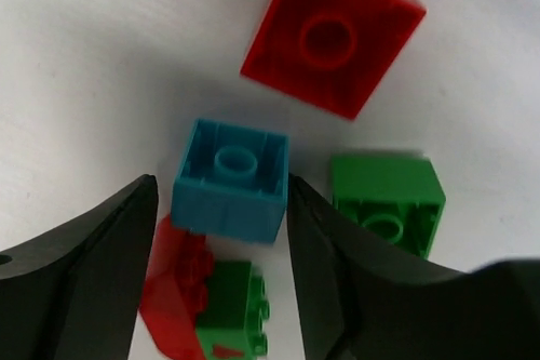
Input: If objects in the photo were listed from top to bottom, which of the dark green lego at (391, 194) or the red square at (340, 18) would come later?
Output: the dark green lego
Input: Turn this photo 90° to the right: does the dark green lego at (391, 194) end up below or above the blue lego at (232, 180)?
Output: below
Input: Suppose the frame were flipped horizontally; would the blue lego at (232, 180) then be leftward of the red square?
Output: no
Input: Scanning the gripper right-to-left across the camera view, does it line up with the dark green lego at (391, 194) after or before crossing where it is now?
Output: before
